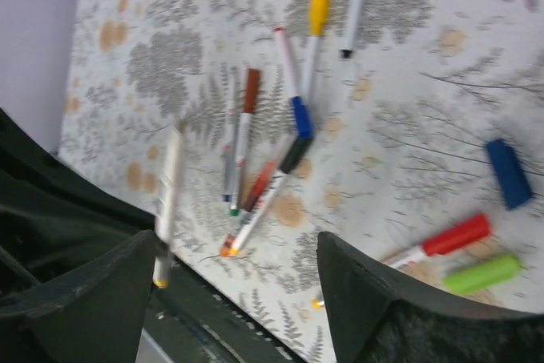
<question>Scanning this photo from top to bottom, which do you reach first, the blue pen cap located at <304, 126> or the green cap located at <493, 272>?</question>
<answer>The blue pen cap</answer>
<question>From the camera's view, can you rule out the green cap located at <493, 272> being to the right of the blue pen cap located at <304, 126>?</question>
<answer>No</answer>
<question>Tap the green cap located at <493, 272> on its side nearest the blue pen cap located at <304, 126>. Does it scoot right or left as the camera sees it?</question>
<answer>Right</answer>
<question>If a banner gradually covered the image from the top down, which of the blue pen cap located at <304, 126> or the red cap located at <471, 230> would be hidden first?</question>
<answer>The blue pen cap</answer>
